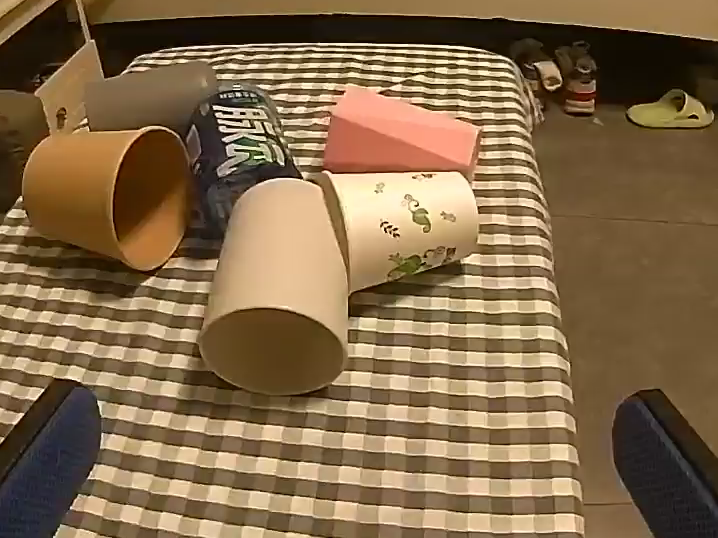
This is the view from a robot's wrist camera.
To pan the camera from the dark blue package at (235, 140) toward the brown cup at (107, 190), which way should it turn, right or left?
Options: left | right
left
Scanning the image right to left, which of the brown cup at (107, 190) or the pink block at (373, 131) would the arm reach last?
Options: the pink block | the brown cup
the brown cup
If the robot visits the pink block at (373, 131) first and then the dark blue package at (235, 140), which way does it travel between them, right or left?
Options: right | left
left
